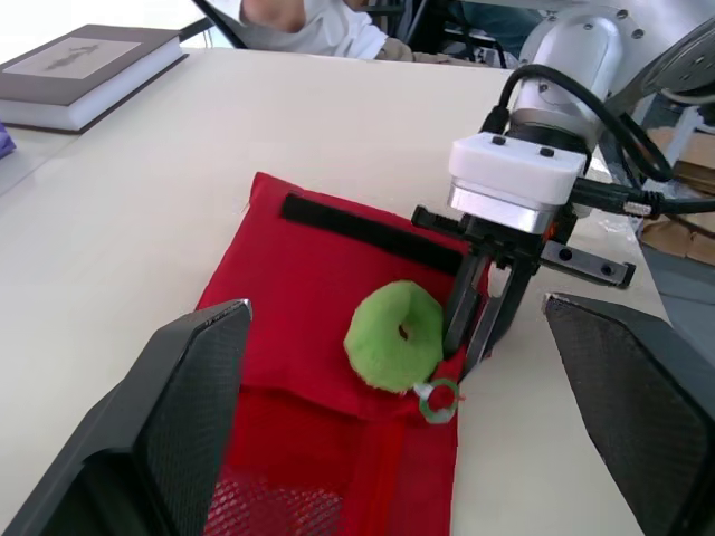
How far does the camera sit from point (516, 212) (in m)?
0.192

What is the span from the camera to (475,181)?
0.636 ft

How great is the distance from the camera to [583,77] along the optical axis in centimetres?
22.5

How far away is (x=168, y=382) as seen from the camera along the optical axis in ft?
0.207

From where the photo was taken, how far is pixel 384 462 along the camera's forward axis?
221mm

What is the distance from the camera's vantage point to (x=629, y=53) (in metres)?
0.229

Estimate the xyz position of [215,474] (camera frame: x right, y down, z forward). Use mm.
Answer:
(-26, 36, 78)

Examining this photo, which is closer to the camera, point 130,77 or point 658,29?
point 658,29

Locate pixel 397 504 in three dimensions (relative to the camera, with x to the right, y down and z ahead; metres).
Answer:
(0.019, 0.112, 0.210)

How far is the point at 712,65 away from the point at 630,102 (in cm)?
4.0

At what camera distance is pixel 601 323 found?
80 mm

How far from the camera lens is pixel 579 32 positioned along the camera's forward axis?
229mm

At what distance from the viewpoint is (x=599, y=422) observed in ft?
0.265

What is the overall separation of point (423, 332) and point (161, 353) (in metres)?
0.187

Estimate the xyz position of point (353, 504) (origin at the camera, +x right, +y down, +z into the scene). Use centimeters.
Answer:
(-0.2, 11.1, 20.9)

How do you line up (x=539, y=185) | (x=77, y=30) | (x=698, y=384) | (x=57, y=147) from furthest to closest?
(x=77, y=30) → (x=57, y=147) → (x=539, y=185) → (x=698, y=384)

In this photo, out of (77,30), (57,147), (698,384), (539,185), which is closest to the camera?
(698,384)

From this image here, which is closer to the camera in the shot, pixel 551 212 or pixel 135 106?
pixel 551 212

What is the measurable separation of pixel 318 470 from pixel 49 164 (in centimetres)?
43.1

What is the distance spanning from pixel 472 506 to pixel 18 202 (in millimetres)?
452

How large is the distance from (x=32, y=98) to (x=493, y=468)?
59.2 centimetres

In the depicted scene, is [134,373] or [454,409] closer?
[134,373]

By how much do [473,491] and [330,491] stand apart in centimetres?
7.1
